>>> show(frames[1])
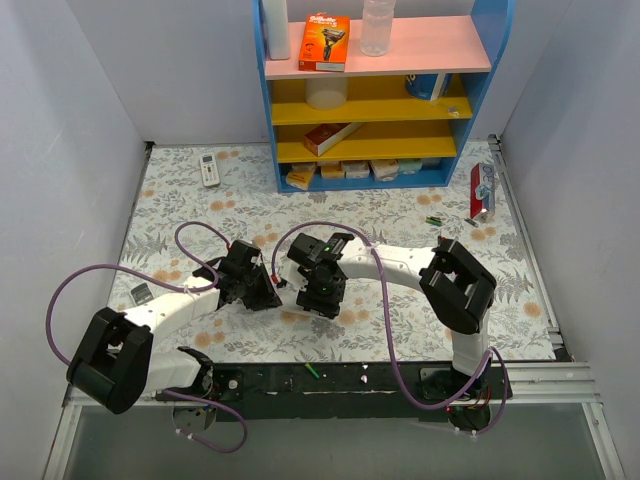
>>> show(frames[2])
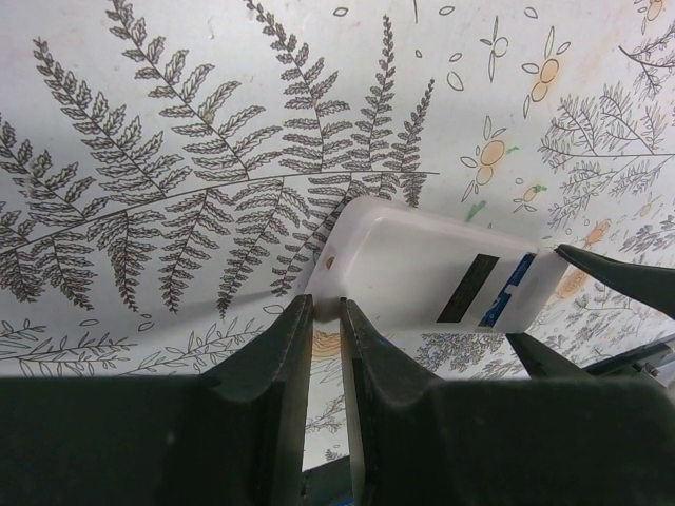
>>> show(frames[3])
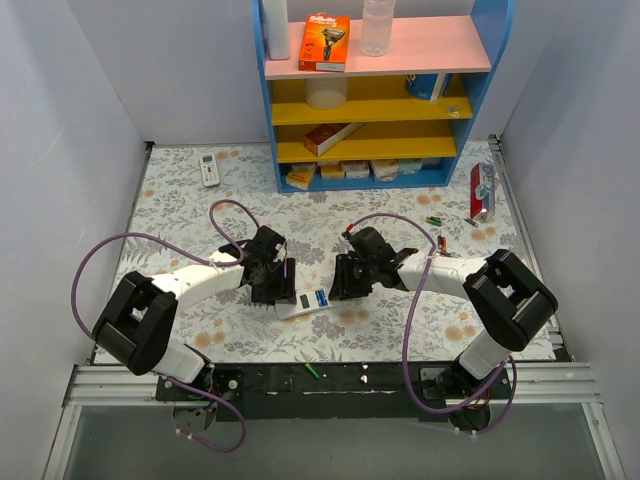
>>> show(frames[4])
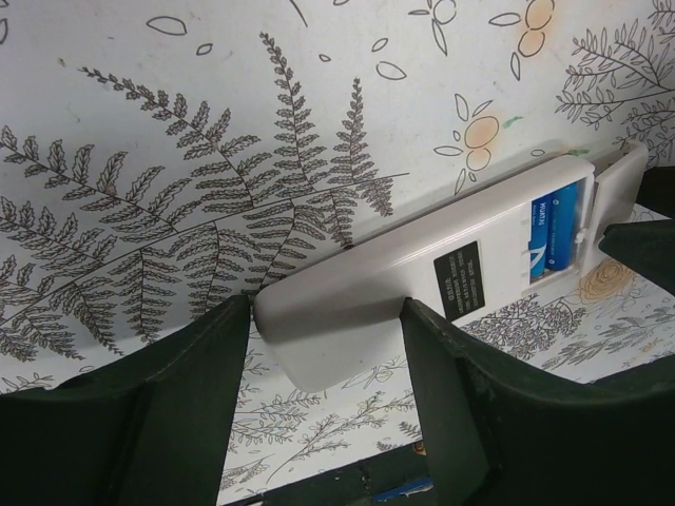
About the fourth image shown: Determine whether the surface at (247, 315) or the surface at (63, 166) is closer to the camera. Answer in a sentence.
The closer one is the surface at (63, 166).
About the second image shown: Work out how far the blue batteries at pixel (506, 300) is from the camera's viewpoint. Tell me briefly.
Somewhere near 199 mm.
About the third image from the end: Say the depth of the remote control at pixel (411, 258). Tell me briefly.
154 mm from the camera.
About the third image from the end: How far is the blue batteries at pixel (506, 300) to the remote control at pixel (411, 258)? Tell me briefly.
Approximately 74 mm.
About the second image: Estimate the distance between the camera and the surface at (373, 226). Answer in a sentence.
The depth is 138 mm.
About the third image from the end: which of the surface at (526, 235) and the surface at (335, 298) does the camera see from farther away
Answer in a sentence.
The farther one is the surface at (526, 235).
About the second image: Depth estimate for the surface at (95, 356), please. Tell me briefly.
Estimated at 135 mm.
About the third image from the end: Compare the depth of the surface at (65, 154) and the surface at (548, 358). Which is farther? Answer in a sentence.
It would be the surface at (548, 358).
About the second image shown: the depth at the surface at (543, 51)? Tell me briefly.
Somewhere near 154 mm.
